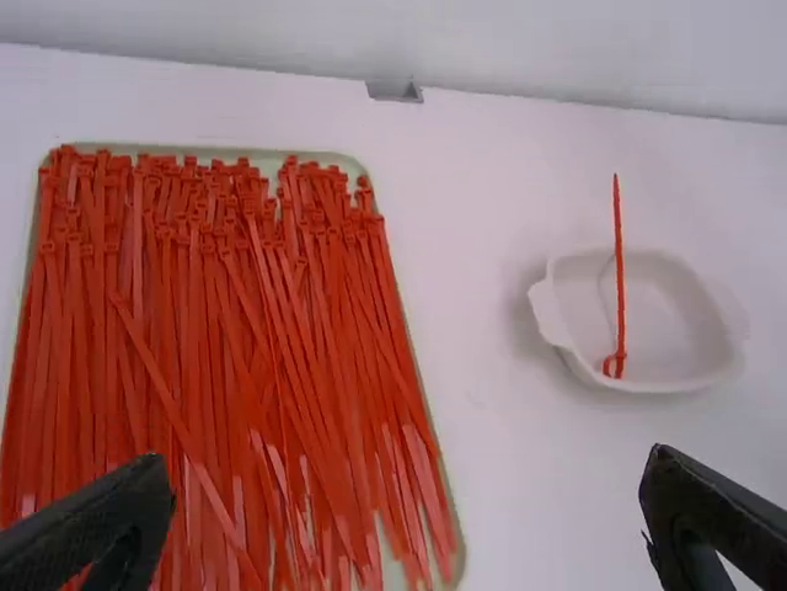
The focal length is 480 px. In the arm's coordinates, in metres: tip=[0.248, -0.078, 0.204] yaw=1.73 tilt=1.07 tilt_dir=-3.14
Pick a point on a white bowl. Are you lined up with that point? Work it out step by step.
White bowl: pixel (544, 305)
Where the gripper would land, going straight down: (300, 572)
Gap right in the picture ≈ 0.172 m
Gap up in the picture ≈ 0.191 m
Picture right, in the arm's axes = (cos(yaw), sin(yaw)) = (cos(1.73), sin(1.73)) = (-0.159, 0.987)
Picture up, in the arm's axes = (-sin(yaw), cos(yaw)) = (-0.987, -0.159)
Move = gap right × picture right + gap up × picture up = 0.172 × (-0.159, 0.987) + 0.191 × (-0.987, -0.159) = (-0.216, 0.139) m
Goal = tip + move = (0.248, -0.078) + (-0.216, 0.139) = (0.032, 0.061) m
Distance to move = √((-0.216)² + 0.139²) = 0.257 m
Lined up (within 0.02 m)? 0.257 ≥ 0.02, so no
